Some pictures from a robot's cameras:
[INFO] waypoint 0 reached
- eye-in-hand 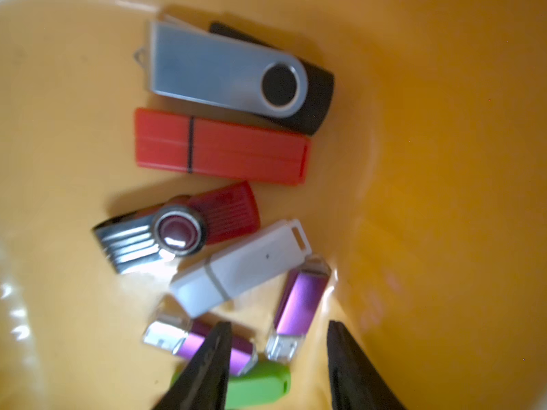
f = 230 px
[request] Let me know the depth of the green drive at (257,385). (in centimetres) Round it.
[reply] Depth: 11 cm.
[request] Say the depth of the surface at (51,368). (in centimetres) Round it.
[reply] I'd say 10 cm.
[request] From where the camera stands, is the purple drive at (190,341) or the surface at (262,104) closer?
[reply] Closer: the surface at (262,104)
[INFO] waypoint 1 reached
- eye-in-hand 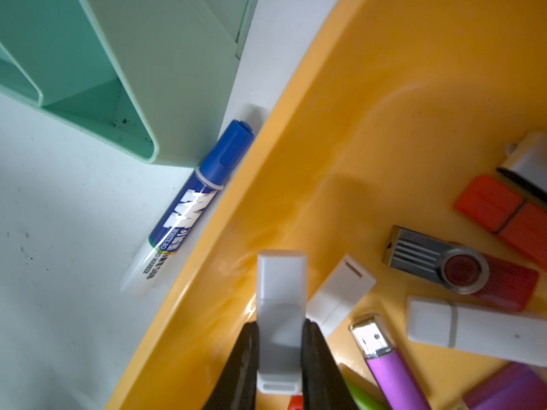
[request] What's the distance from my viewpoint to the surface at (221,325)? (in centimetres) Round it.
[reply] Around 14 cm.
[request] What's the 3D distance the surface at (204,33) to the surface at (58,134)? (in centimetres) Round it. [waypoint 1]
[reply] Close to 15 cm.
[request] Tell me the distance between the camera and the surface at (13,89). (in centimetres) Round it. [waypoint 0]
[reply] Roughly 7 cm from the viewpoint.
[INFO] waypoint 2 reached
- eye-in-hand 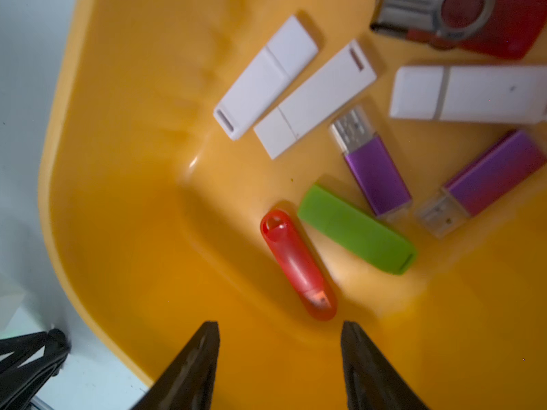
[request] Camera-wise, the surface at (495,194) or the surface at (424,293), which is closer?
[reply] the surface at (495,194)
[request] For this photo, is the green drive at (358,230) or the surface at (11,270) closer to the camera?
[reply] The green drive at (358,230) is closest.
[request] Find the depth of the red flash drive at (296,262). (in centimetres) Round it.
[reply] Its depth is about 13 cm.
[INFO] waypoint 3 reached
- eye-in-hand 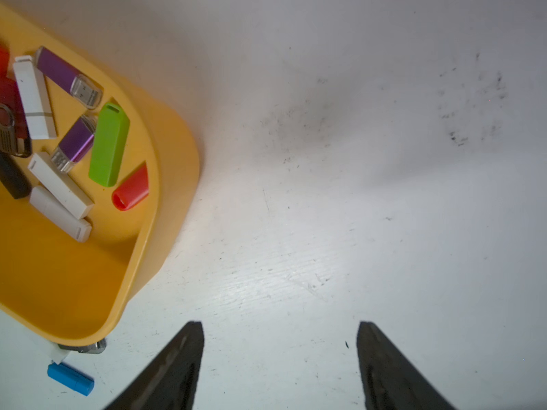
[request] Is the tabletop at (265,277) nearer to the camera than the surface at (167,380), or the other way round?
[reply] It looks like the surface at (167,380) is nearer.
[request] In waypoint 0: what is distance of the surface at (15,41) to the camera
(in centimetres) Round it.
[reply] I'd say 6 cm.
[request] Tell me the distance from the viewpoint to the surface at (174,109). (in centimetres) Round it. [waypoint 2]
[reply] Approximately 11 cm.
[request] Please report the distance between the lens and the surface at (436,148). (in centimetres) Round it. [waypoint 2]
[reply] Maybe 10 cm.
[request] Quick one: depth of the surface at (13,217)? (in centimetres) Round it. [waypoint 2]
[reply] Close to 19 cm.
